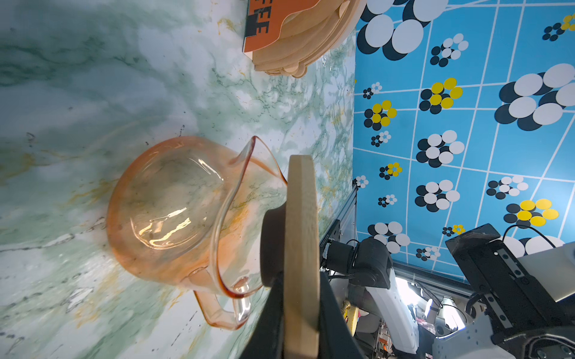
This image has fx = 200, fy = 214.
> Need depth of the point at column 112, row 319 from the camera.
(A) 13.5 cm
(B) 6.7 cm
A
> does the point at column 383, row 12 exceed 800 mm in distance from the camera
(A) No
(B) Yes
A
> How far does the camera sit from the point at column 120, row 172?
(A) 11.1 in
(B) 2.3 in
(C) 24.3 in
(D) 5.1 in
D
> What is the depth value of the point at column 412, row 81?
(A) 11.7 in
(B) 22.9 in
B
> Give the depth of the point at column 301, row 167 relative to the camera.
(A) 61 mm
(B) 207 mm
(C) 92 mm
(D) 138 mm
C
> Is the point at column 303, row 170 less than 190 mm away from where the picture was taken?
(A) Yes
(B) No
A
